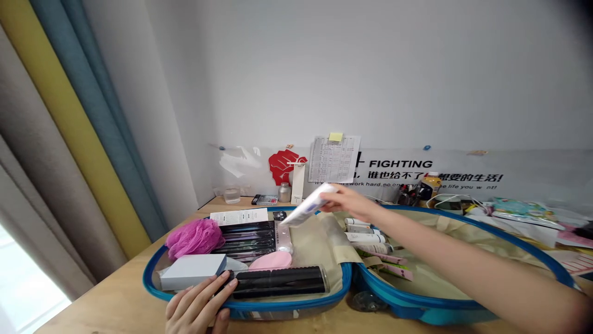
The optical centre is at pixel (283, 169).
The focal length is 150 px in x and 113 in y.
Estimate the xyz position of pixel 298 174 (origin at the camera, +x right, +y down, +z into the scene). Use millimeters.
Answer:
(76, 31, 730)

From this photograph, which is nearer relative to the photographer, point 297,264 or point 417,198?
point 297,264

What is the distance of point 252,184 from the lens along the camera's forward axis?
84.4cm

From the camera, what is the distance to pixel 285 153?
2.389 ft

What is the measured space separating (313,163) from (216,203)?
0.584 m

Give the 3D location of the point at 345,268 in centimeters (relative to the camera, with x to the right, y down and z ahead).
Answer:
(11.7, 24.7, 27.7)

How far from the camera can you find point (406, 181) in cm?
73.9

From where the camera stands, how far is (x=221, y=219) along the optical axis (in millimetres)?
432

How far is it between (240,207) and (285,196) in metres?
0.235

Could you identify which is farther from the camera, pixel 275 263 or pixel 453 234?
pixel 453 234

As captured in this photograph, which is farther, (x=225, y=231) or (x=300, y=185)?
(x=300, y=185)

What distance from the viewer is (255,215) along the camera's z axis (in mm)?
450

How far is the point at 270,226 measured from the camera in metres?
0.468

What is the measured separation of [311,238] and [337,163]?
1.563 feet

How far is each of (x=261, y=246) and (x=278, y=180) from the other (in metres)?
0.431

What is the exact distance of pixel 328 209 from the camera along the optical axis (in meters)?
0.332

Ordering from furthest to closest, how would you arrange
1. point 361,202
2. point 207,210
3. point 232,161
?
point 232,161 → point 207,210 → point 361,202

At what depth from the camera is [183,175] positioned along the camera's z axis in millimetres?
632

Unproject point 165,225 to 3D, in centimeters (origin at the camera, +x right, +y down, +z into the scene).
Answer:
(-58.8, 36.6, 73.2)

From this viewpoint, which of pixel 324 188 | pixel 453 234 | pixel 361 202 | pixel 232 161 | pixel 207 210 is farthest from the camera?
pixel 232 161

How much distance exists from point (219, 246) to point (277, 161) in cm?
49.7

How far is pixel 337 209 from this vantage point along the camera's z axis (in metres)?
0.331

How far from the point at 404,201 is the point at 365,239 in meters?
0.448
